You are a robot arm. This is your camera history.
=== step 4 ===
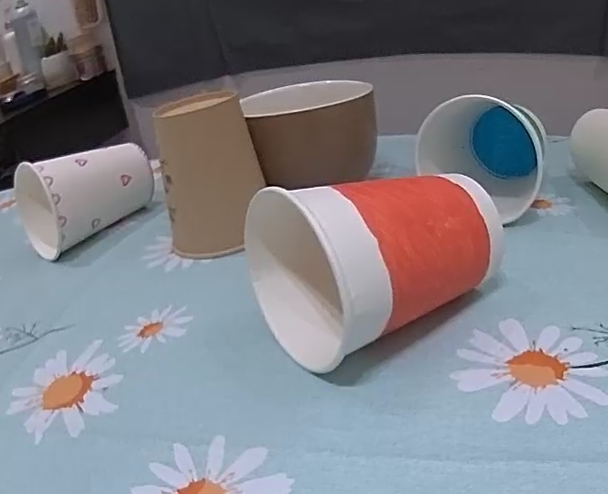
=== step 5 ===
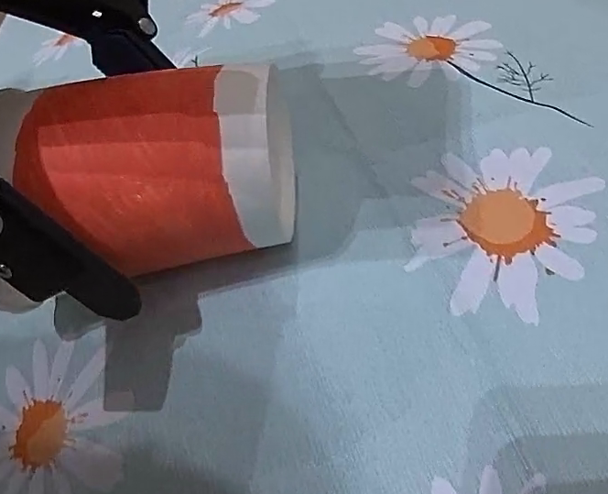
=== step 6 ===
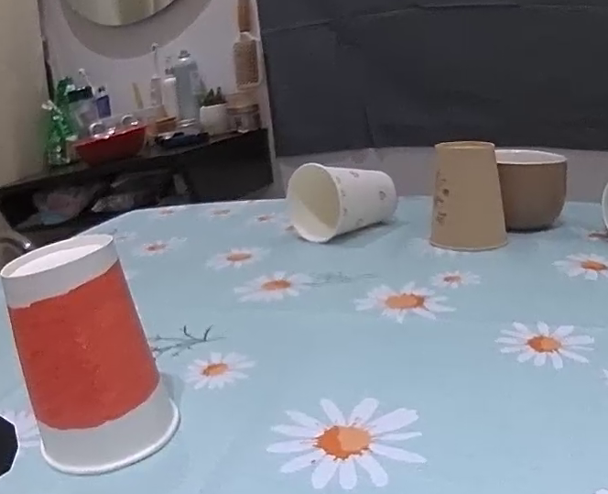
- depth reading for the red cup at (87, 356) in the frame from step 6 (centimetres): 21.5
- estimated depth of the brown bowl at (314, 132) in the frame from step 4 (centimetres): 33.9
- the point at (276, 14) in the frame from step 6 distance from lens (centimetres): 123.7
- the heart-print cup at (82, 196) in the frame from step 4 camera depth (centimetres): 36.7
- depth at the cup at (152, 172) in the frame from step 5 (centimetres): 13.6
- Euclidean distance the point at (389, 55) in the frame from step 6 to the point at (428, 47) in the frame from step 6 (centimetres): 8.6
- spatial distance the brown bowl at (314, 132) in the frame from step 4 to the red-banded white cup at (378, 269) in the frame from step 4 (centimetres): 17.0
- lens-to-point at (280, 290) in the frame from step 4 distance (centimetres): 24.2
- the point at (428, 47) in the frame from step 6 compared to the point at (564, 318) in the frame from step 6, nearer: point at (564, 318) in the frame from step 6
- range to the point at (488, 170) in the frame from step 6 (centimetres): 44.9
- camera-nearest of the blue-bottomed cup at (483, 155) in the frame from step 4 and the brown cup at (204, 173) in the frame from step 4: brown cup
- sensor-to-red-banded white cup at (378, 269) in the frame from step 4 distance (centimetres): 18.9
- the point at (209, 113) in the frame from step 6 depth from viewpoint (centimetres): 131.8
